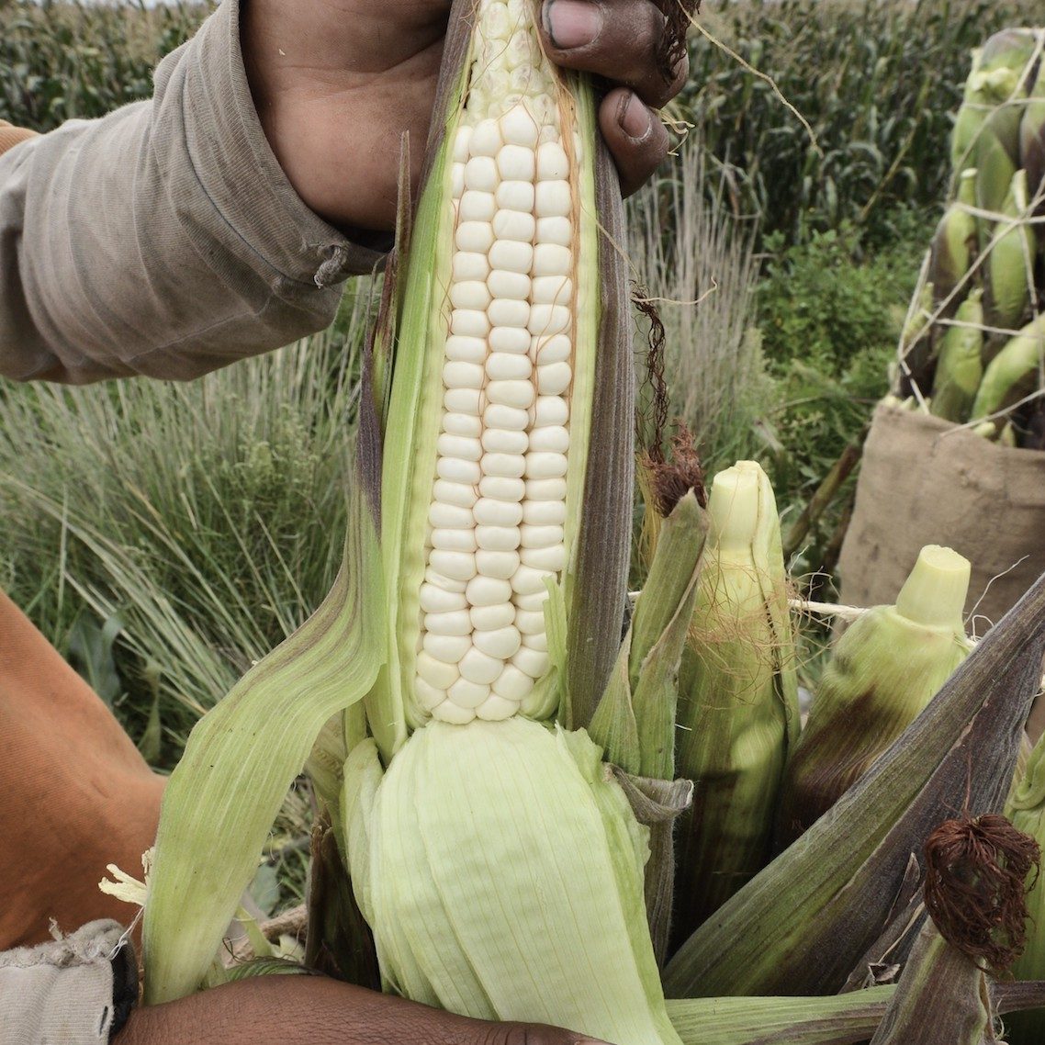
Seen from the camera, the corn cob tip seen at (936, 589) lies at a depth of 59.0 centimeters.
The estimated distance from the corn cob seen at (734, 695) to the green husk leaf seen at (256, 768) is 19.7 centimeters.
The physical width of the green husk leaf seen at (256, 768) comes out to 4.1 centimeters.
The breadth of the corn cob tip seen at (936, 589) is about 3.4 centimeters.
